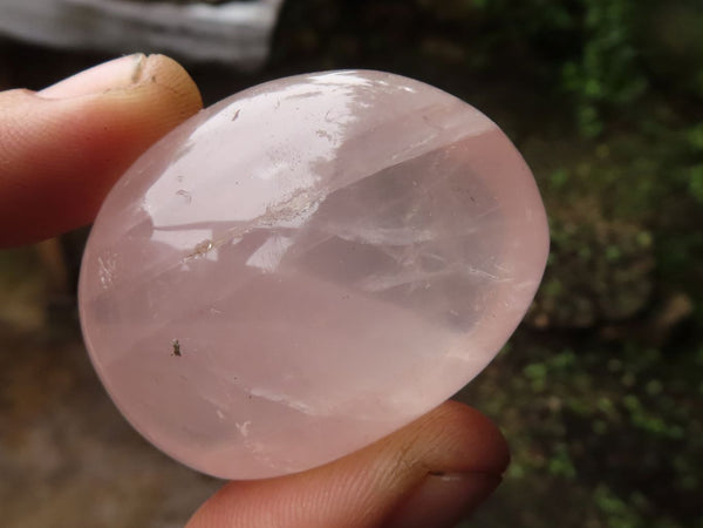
[request] camera to the translucent gemstone distance pls
[reply] Approximately 10.5 centimetres.
[request] Distance from the spot at pixel (x=422, y=440) to the translucent gemstone @ (x=308, y=269)?
[reply] Approximately 2.7 centimetres.
[request] Work out how far the spot at pixel (x=503, y=311) is from the camera's viewpoint.
[reply] Approximately 11.2 centimetres.
[request] Find the depth of the spot at pixel (x=334, y=279).
[reply] Approximately 10.6 centimetres.
[request] Depth reading at the spot at pixel (x=422, y=440)?
[reply] Approximately 12.0 centimetres.
